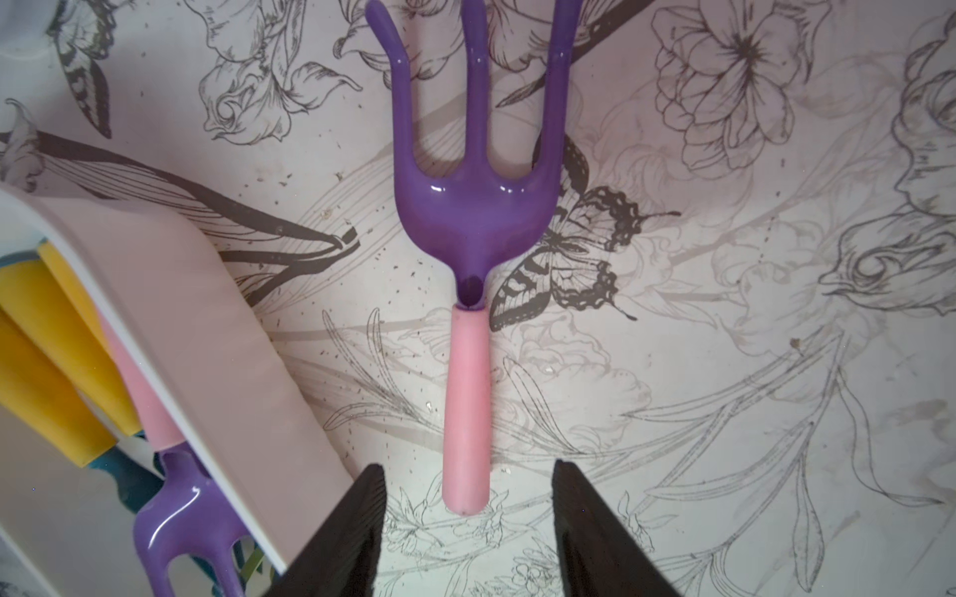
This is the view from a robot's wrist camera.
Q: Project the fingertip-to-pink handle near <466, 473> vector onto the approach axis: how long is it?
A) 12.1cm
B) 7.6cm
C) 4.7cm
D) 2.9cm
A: C) 4.7cm
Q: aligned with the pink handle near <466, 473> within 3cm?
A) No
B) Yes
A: A) No
